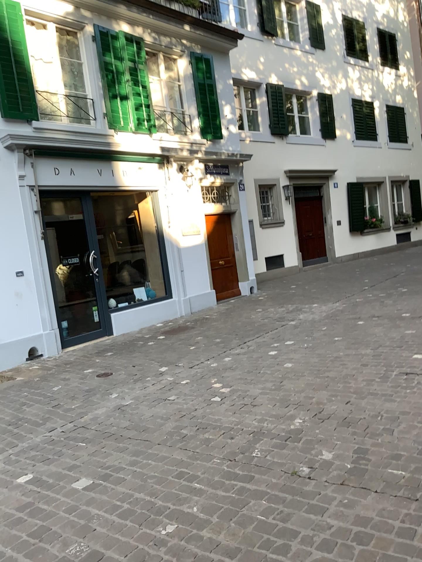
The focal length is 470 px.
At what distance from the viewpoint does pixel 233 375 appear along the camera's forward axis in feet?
16.3

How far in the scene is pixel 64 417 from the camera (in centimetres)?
430

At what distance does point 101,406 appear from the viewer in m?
4.49

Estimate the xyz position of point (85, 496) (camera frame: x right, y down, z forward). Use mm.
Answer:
(-733, 1307, 2768)

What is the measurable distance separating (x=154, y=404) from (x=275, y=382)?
1.16 meters

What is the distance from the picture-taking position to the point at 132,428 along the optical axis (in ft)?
12.5

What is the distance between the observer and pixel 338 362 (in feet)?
15.8

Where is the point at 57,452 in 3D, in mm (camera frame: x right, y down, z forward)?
(-1144, 1330, 3514)

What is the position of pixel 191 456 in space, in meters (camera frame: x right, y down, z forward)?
(-0.12, 1.20, 3.09)

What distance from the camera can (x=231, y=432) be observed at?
3404 mm

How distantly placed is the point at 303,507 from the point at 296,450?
0.64 metres

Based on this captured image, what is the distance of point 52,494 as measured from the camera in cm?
286

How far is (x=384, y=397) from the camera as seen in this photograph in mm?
3631

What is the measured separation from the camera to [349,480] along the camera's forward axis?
2516mm

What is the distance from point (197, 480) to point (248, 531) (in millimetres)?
603
